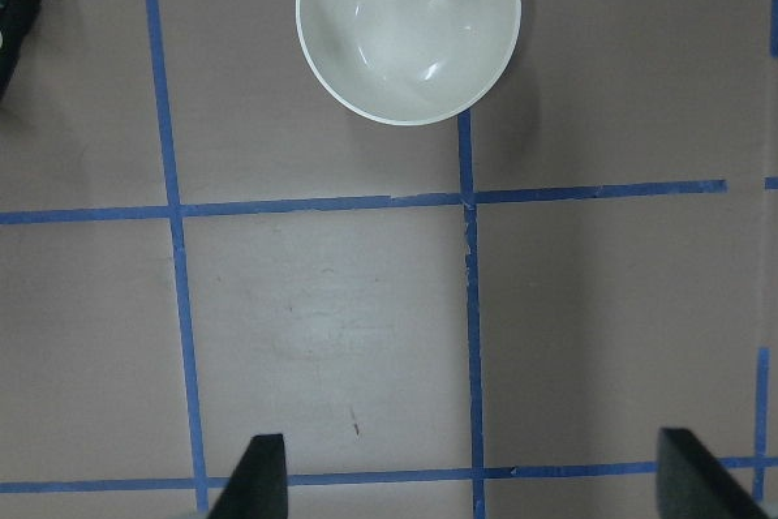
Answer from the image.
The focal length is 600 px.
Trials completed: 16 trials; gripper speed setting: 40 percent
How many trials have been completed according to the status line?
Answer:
16 trials have been completed.
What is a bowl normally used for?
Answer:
Holding food
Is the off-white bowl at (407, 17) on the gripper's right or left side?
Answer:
Left, no doubt.
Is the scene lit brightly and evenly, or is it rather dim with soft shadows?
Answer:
Rather dim, with soft shadows
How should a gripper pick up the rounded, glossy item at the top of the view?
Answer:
Grip it gently by the rim and keep it level so it doesn't slip or tip.
